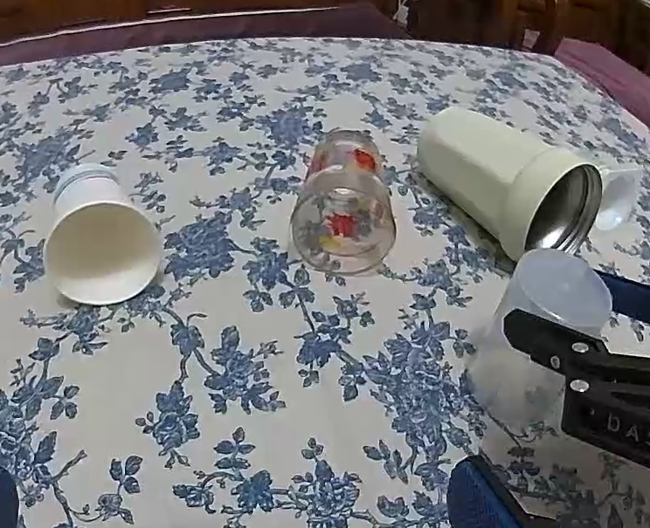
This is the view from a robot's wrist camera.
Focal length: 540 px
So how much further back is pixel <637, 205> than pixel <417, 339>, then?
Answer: The gap is 0.175m.
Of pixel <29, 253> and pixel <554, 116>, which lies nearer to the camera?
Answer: Pixel <29, 253>, I think.
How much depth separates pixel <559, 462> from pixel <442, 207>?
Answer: My estimate is 0.168m.
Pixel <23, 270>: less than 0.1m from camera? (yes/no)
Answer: no
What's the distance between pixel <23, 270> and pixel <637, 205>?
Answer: About 0.565m apart.
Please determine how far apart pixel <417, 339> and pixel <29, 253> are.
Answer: Approximately 0.270m.
